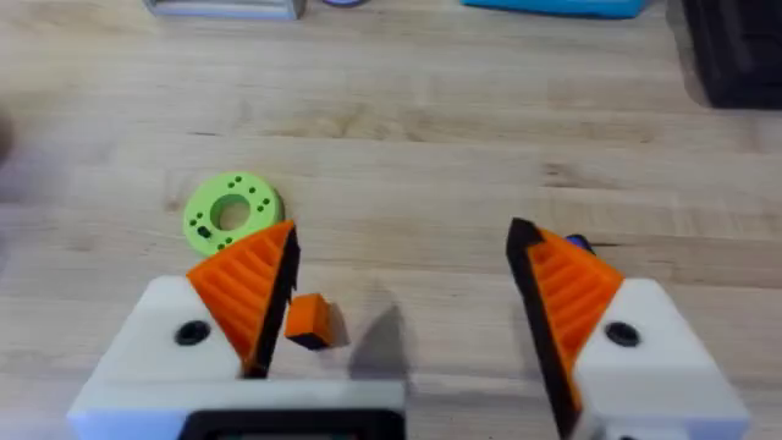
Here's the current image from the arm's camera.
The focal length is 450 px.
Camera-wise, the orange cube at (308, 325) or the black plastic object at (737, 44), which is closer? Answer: orange cube
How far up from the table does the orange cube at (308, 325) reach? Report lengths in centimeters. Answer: 6.3
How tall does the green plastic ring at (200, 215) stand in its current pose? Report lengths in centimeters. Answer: 2.2
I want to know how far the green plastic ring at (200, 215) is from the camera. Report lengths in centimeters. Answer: 42.0
